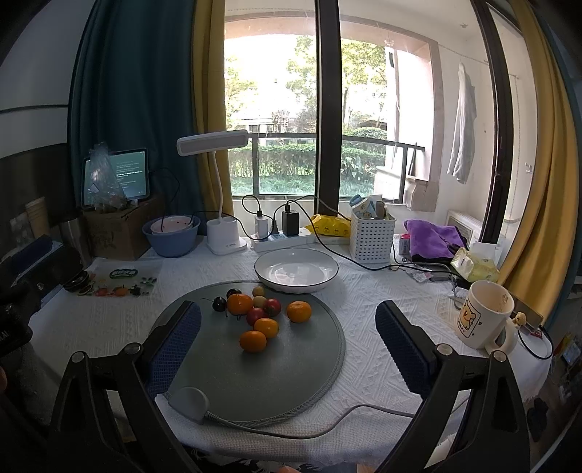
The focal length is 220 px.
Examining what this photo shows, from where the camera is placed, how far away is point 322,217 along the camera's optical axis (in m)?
0.643

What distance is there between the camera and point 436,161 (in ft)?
5.855

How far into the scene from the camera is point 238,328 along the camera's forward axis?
0.337 meters

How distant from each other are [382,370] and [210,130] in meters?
0.627

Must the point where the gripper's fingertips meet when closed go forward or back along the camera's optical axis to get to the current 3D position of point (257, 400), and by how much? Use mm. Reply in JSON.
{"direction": "forward", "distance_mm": 89}

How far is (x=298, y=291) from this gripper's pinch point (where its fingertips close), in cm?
28.1

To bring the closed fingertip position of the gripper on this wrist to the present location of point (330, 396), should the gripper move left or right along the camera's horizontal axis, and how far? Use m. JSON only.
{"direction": "right", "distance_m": 0.052}

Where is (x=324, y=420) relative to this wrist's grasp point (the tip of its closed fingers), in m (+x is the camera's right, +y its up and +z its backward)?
(0.041, -0.172, -0.064)

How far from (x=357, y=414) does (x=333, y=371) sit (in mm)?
73

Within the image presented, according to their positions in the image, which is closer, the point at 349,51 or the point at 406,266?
the point at 406,266

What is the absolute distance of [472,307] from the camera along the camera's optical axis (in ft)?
0.830

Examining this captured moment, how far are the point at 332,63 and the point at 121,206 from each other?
2.441ft

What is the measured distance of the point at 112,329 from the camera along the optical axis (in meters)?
0.287

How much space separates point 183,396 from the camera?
0.669 feet

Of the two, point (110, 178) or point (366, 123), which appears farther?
point (366, 123)

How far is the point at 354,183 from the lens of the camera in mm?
2327

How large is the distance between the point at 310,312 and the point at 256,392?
15.9 centimetres

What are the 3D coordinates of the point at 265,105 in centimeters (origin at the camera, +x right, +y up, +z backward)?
(-16.3, 99.8, -146.7)

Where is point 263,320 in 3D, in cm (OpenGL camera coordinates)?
(-3.5, -12.2, -31.7)

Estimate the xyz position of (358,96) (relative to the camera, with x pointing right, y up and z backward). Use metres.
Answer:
(0.742, 1.476, -1.913)

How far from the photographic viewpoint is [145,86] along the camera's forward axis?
0.483m

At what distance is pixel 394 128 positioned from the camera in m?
2.024

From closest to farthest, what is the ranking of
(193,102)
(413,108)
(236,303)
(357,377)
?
(357,377), (236,303), (193,102), (413,108)

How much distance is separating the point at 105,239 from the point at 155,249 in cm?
16.6

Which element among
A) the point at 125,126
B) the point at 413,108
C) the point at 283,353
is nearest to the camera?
the point at 283,353

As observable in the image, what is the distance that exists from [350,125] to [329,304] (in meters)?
2.178

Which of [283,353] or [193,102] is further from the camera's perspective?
[193,102]
